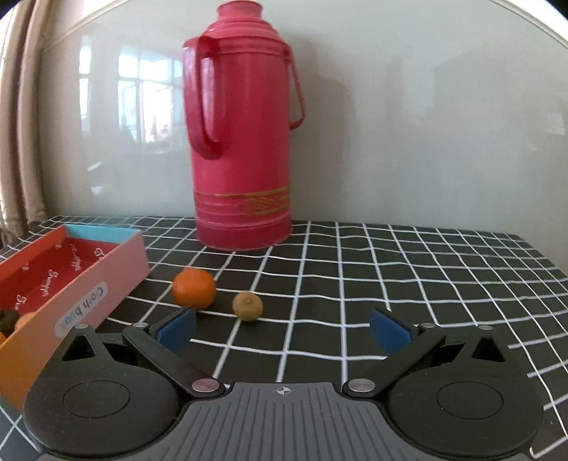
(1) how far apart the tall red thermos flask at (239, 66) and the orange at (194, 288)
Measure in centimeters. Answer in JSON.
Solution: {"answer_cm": 25.7}
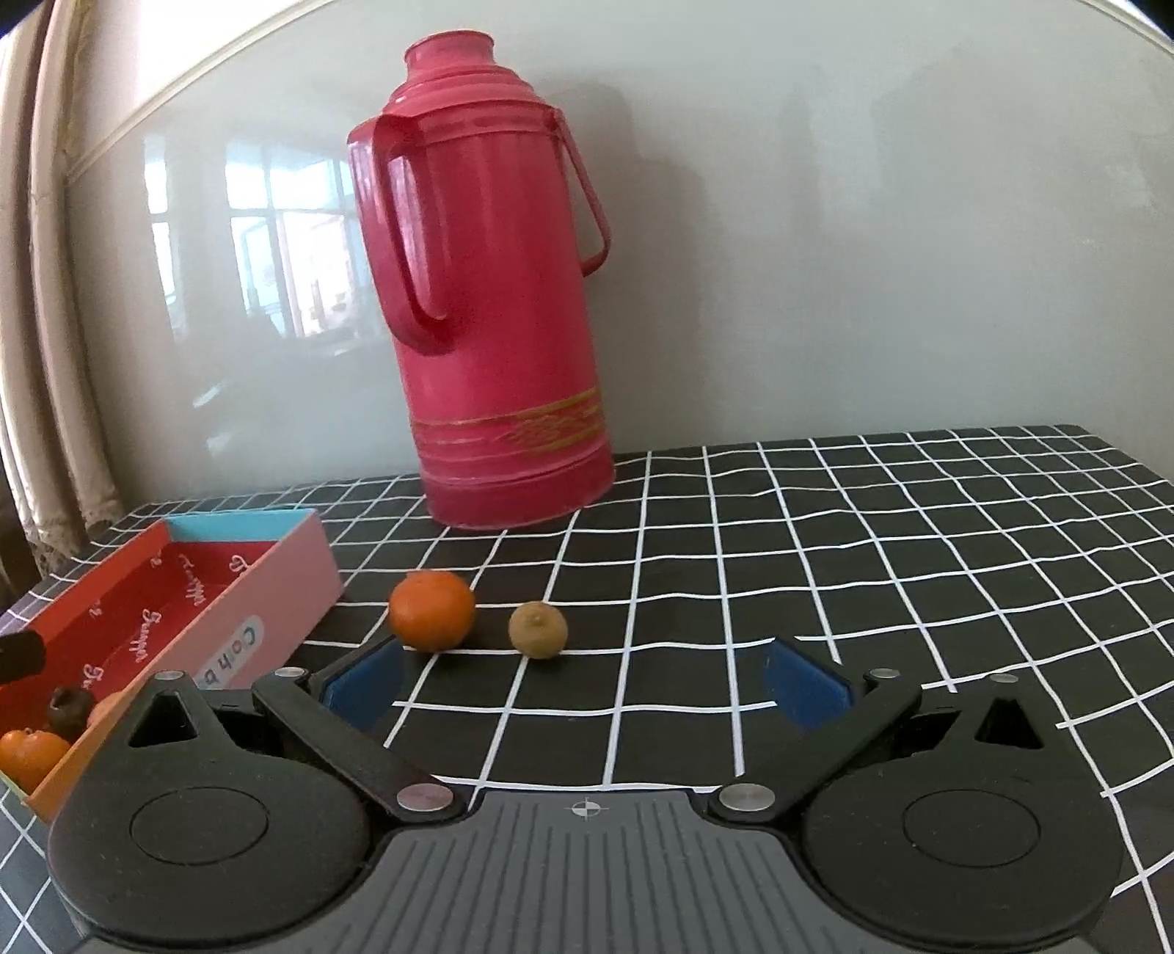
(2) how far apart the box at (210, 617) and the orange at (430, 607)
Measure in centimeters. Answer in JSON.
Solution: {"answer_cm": 10.7}
